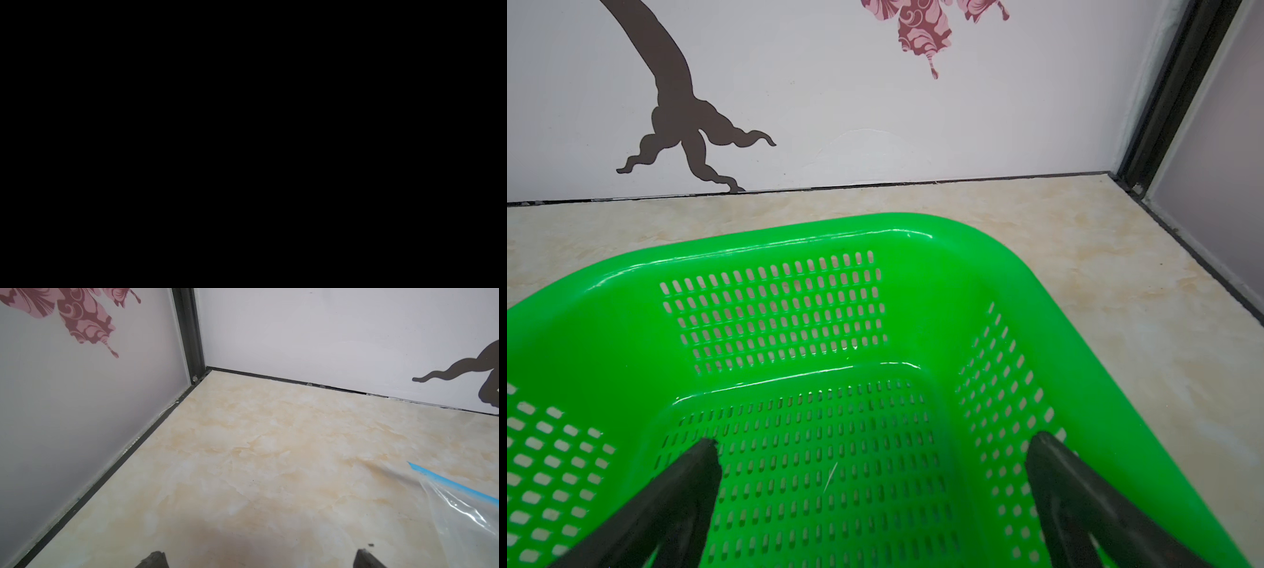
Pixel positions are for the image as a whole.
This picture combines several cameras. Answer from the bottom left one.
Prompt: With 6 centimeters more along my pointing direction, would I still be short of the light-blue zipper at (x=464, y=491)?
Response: yes

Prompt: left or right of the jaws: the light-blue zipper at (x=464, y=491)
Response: right

